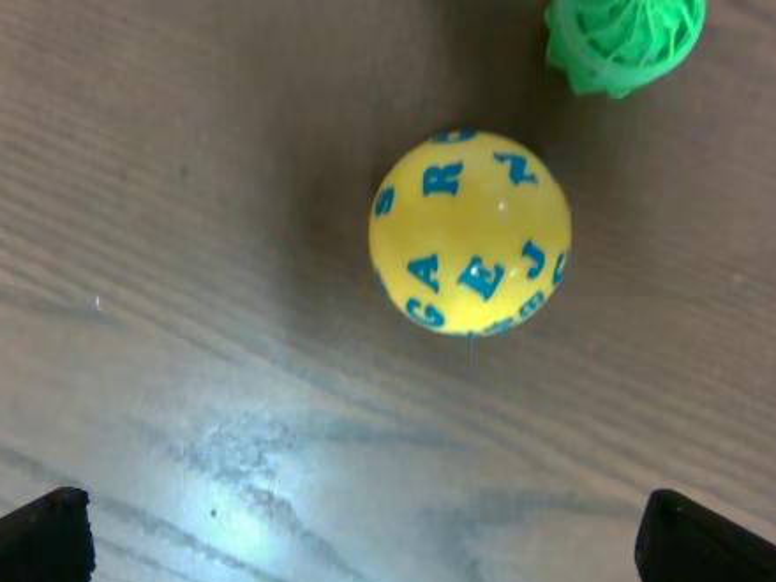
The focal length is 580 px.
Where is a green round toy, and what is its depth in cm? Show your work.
Position in the image: (621, 41)
Edges: (547, 49), (690, 49)
Size in the image = 690 - 547 = 143 px
True size ~ 4.8 cm
Depth = focal length * true size / size in the image = 580 * 4.8 / 143 = 19.5 cm
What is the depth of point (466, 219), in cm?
16.2
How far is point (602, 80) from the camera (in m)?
0.21
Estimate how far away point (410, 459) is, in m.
0.23
